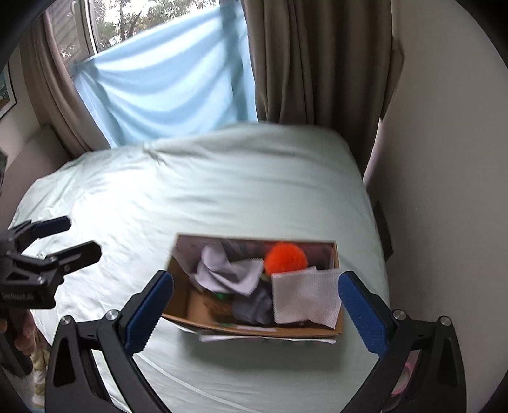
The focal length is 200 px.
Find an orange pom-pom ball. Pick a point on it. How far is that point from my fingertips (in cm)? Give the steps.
Where the fingertips would meet: at (256, 271), depth: about 12.9 cm
Orange pom-pom ball: at (286, 257), depth: about 30.1 cm
Forward = object depth - fingertip depth = 30.1 - 12.9 = 17.2 cm
Right of the fingertips: about 4.9 cm
Down from the fingertips: about 2.7 cm
Total distance = sqrt(forward^2 + right^2 + down^2) = sqrt(17.2^2 + 4.9^2 + 2.7^2) = 18.1 cm
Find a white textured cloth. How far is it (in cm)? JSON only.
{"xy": [306, 297], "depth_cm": 28.1}
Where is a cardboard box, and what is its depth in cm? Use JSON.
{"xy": [187, 305], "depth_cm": 36.8}
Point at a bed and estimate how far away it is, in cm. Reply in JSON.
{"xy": [206, 191], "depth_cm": 57.6}
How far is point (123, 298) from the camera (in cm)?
38.9
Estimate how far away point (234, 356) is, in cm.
30.2
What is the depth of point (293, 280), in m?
0.283
